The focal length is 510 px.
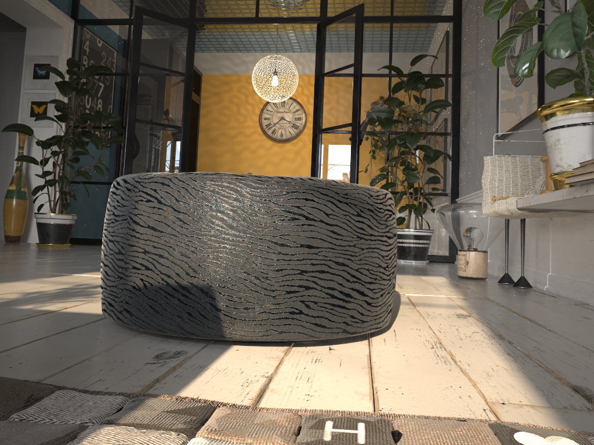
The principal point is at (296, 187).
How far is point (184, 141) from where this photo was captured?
516 centimetres

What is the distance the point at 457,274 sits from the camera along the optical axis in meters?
3.29

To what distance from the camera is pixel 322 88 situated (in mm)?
5010

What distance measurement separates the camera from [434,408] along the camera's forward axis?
0.69 meters

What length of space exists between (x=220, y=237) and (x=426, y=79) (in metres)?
4.37

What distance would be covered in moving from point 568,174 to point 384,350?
0.92 m

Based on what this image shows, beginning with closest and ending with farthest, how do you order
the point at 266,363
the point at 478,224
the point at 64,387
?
the point at 64,387, the point at 266,363, the point at 478,224

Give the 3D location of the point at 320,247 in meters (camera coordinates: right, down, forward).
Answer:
(0.05, 0.12, 1.01)

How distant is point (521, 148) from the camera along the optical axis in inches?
116

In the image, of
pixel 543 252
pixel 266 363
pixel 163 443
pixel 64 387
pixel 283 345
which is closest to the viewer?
pixel 163 443

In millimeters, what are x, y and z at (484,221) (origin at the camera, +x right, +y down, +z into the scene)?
(1018, 183, 2792)

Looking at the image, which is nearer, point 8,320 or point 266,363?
point 266,363

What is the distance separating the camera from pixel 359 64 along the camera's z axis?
15.1 feet

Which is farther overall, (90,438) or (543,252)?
(543,252)

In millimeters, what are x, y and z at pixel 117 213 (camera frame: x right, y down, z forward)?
(-385, 56, 1100)

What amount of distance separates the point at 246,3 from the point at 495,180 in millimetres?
3660

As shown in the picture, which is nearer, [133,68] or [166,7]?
[133,68]

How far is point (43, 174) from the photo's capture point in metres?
4.50

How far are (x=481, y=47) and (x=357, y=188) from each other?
3.46 metres

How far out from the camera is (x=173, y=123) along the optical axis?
201 inches

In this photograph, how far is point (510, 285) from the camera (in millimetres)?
2672

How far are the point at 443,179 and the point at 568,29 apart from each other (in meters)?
3.40

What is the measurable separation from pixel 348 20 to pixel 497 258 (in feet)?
8.58
